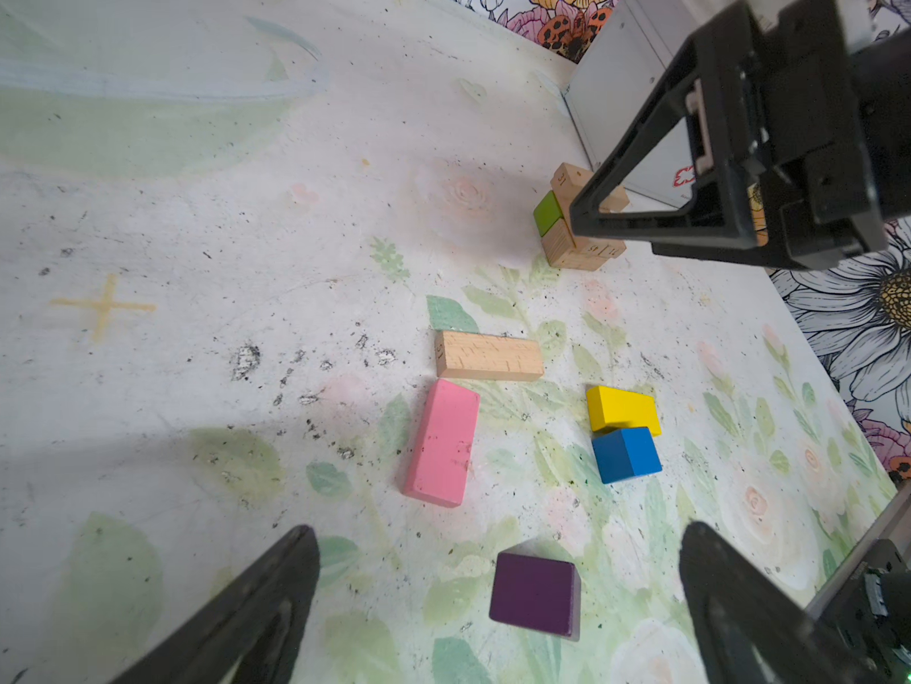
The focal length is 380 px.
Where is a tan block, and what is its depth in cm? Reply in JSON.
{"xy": [472, 357], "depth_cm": 24.3}
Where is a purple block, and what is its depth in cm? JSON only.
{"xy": [536, 585], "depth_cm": 19.7}
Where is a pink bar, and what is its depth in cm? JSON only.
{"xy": [449, 421], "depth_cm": 21.5}
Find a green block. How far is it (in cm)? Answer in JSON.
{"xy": [548, 212], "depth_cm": 35.6}
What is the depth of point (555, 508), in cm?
24.3
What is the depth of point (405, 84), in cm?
36.1
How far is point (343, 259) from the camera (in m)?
0.24
